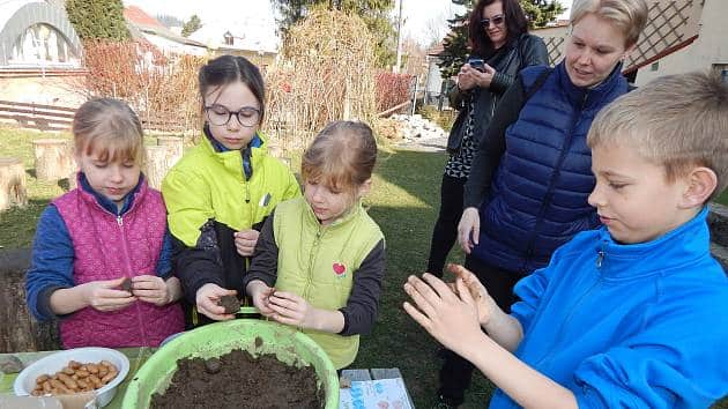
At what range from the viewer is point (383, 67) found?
22.0 m

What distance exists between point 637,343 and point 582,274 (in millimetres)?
342

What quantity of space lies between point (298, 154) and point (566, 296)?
9111 millimetres

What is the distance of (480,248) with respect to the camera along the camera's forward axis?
2.39m

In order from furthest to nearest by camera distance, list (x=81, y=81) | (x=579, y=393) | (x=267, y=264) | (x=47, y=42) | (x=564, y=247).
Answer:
(x=47, y=42), (x=81, y=81), (x=267, y=264), (x=564, y=247), (x=579, y=393)

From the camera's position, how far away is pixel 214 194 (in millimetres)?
1901

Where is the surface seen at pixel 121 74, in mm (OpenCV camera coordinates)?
(-6370, -3421, 12359)

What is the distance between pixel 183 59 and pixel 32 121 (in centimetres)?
454

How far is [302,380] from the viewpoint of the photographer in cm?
129

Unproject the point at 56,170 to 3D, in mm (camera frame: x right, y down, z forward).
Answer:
(-4792, -530, 7309)

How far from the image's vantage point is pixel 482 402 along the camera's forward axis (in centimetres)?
300

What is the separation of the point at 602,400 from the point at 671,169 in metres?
0.53

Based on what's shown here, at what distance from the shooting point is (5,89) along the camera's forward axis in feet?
52.3

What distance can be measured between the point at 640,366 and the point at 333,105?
9994 mm

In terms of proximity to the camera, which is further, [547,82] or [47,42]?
[47,42]

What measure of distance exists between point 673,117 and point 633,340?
0.51 meters

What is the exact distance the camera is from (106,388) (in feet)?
4.40

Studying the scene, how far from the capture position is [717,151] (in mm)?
1035

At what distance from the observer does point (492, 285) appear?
239cm

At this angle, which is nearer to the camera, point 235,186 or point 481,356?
point 481,356

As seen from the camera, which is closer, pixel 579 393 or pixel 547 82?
pixel 579 393

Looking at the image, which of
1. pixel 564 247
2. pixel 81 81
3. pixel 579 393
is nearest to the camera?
pixel 579 393

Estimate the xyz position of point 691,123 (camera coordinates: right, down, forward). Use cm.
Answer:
(73, -18, 105)
